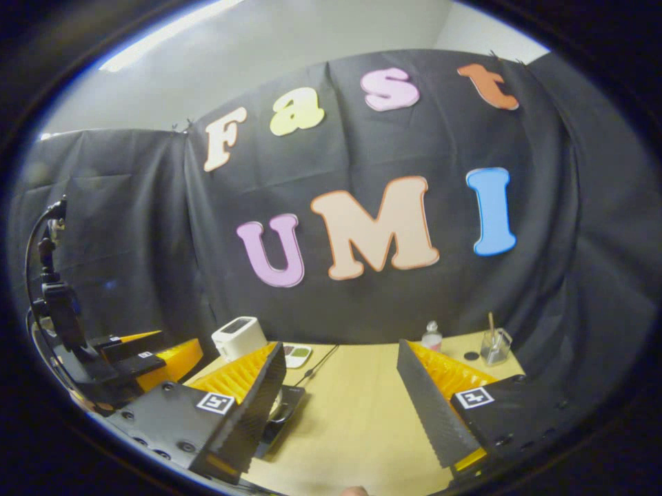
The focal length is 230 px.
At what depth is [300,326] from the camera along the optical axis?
850mm

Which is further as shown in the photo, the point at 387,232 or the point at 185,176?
the point at 185,176

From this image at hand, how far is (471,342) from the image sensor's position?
61.3 cm

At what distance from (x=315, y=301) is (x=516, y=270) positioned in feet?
2.369

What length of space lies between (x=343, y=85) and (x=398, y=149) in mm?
360

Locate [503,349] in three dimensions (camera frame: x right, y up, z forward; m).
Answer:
(0.492, -0.330, 0.427)

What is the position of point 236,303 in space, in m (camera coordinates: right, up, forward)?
(-0.450, -0.294, 0.949)

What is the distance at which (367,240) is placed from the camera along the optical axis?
68.4 cm

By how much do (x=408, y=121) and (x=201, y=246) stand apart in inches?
42.17

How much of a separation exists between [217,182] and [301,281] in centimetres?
61.8

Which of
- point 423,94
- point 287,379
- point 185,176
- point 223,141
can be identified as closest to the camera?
point 423,94

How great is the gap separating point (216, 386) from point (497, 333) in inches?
29.06

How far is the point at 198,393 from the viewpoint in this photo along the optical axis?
0.211 feet

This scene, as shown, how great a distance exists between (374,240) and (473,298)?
40.1 cm

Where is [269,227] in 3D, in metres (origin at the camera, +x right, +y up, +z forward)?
(-0.225, 0.085, 0.792)

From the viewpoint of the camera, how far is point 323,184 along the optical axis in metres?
0.694

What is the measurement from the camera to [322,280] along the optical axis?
30.24 inches

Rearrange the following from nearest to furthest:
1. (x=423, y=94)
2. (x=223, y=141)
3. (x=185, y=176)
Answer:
(x=423, y=94), (x=223, y=141), (x=185, y=176)

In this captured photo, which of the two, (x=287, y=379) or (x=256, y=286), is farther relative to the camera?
(x=256, y=286)

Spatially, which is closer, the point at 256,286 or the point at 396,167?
the point at 396,167

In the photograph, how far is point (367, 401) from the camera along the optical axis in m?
0.470

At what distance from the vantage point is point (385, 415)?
0.397m

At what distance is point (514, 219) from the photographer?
1.651ft
